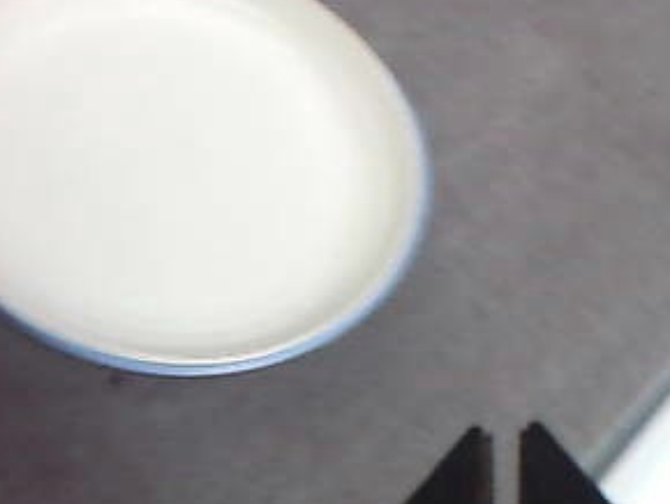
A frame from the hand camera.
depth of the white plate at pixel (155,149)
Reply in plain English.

The camera sees the white plate at pixel (155,149) at a depth of 47.9 cm.

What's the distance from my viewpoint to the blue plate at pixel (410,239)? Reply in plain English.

The estimated depth of the blue plate at pixel (410,239) from the camera is 47.4 cm.

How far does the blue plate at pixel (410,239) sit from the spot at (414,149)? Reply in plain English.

The spot at (414,149) and the blue plate at pixel (410,239) are 4.7 cm apart.

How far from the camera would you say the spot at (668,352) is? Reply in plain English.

From the lens, the spot at (668,352) is about 48.2 cm away.

